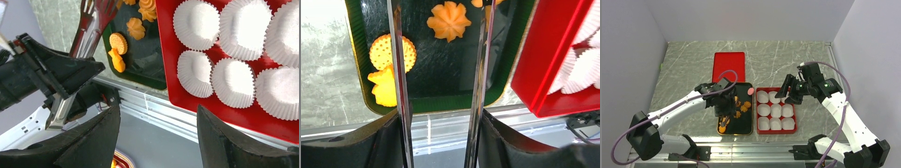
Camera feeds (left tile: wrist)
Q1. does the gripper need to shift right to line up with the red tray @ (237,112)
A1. Yes.

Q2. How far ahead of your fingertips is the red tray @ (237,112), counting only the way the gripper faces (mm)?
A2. Estimated 80 millimetres.

